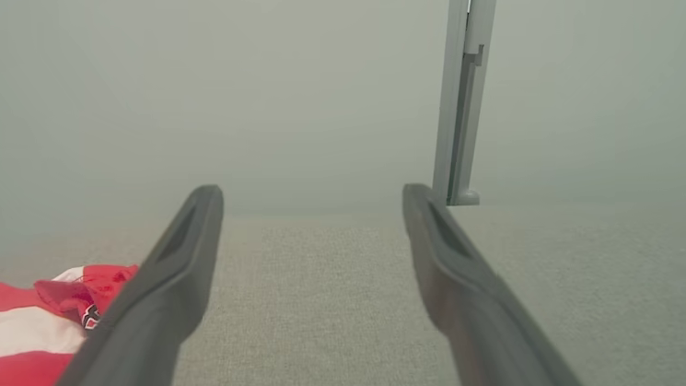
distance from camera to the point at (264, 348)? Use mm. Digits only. 293
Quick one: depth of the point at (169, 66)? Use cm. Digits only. 68.6
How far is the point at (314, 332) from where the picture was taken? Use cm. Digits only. 30.8
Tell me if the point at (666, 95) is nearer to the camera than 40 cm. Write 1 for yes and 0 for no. 0
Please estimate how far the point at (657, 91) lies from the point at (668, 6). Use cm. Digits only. 13.8
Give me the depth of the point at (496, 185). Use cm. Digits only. 83.0
